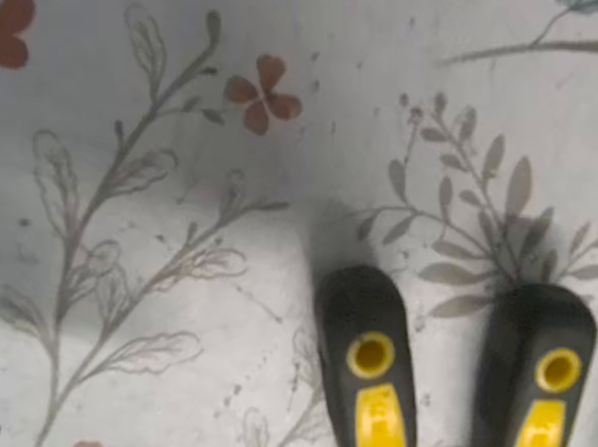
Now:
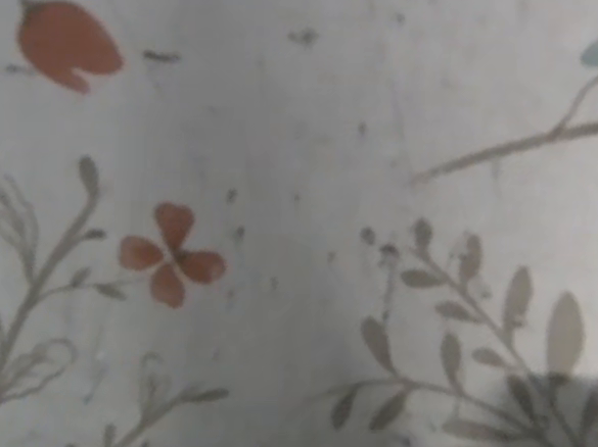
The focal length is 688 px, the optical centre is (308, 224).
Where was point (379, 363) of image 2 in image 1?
[397, 195]
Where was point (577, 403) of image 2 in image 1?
[520, 236]
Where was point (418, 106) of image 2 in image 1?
[451, 12]
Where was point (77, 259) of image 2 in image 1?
[192, 89]
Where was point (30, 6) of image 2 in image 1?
out of view
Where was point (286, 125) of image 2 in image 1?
[361, 10]
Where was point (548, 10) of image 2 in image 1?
out of view
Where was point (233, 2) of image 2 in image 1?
out of view
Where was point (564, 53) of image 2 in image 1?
out of view
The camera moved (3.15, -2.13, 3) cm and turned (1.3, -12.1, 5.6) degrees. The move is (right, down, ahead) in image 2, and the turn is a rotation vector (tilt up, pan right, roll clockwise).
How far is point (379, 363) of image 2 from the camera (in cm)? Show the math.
Same point in image 1: (397, 195)
Lens distortion: small, but non-square pixels can throw off triangulation
Estimated depth ≈ 8.6 cm
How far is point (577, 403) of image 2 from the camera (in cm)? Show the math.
Same point in image 1: (520, 236)
Lens distortion: small, but non-square pixels can throw off triangulation
Estimated depth ≈ 8.6 cm
